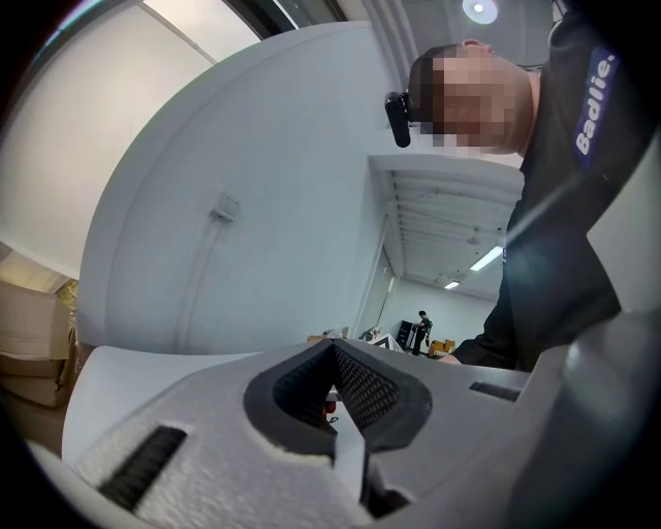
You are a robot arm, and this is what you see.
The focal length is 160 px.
Q1. how far the surface at (428,240) from the surface at (326,226)
A rough figure will do. Reply in plain English.
A1. They're about 2269mm apart.

Q2. please estimate depth for the surface at (354,119)
A rough figure will do. Reply in plain English.
A2. Around 994mm.

Q3. What's the distance to the surface at (312,209) from the camera position? A rough figure will do. Reply in plain English.
A3. 842mm or so.

Q4. Which one is more in the foreground, the surface at (326,226) or the surface at (428,240)? Reply in plain English.
A4. That's the surface at (326,226).

Q5. Which one's further back, the surface at (206,186) or the surface at (317,124)? Reply in plain English.
A5. I'd go with the surface at (317,124).

Q6. What's the z-distance of the surface at (295,239) from the camera? A rough figure will do. Reply in plain English.
A6. About 784mm.

Q7. Please give distance of the surface at (295,239) from the surface at (354,119). A rough figure will do. Reply in plain English.
A7. Roughly 1136mm.

Q8. Checking: how far is the surface at (312,209) from the surface at (317,124)? A rough figure will do. Reply in plain English.
A8. Straight line: 504mm.

